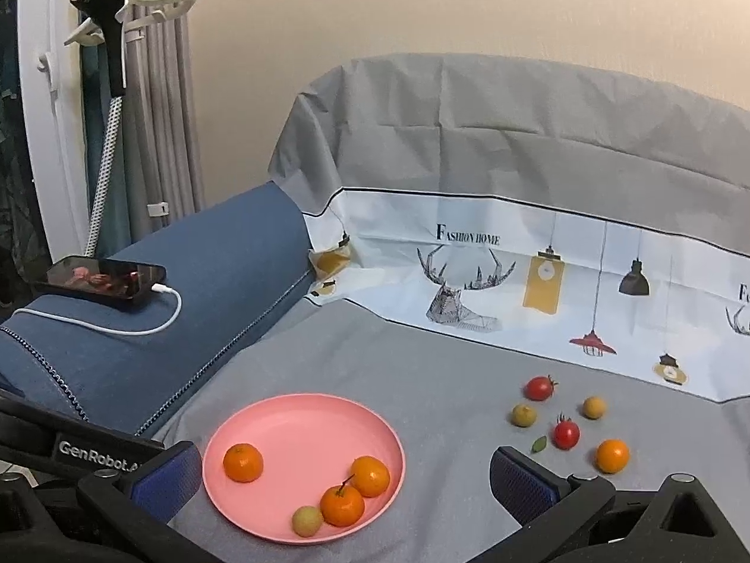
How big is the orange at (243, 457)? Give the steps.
Physical size: about 3.8 cm
Edge pixels: (243, 443), (243, 482)
Apparent size = 482 - 443 = 39 px
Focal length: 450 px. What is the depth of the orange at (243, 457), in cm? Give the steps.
Distance = focal length * physical size / apparent size = 450 * 3.8 / 39 = 43.8 cm
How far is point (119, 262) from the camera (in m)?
0.470
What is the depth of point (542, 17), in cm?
63.8
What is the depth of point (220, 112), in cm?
103.3
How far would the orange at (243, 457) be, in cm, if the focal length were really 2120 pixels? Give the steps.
Distance = focal length * physical size / apparent size = 2120 * 3.8 / 39 = 206.6 cm
